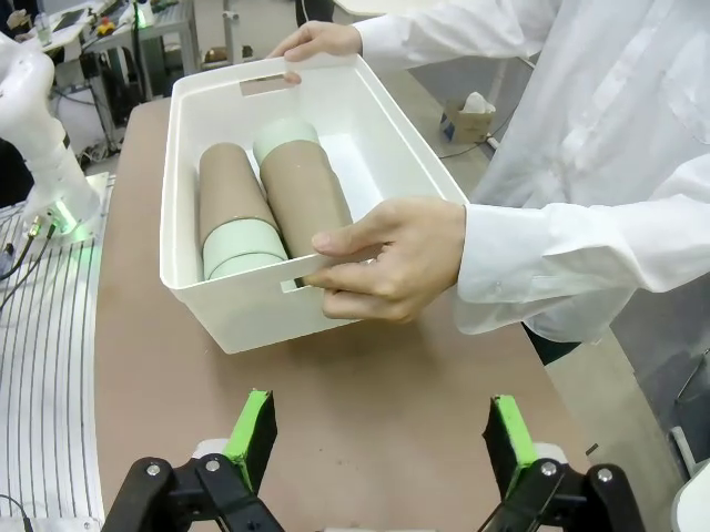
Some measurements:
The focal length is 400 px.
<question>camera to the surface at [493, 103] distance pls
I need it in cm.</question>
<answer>It's about 240.7cm away.</answer>
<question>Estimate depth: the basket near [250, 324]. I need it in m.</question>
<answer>The basket near [250, 324] sits about 0.354m away.</answer>
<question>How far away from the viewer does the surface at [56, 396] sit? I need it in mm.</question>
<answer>553mm from the camera.</answer>
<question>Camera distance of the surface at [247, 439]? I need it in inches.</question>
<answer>The surface at [247, 439] sits about 4.2in away.</answer>
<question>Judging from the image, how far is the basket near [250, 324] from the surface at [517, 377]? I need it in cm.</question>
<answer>36.0cm or so.</answer>
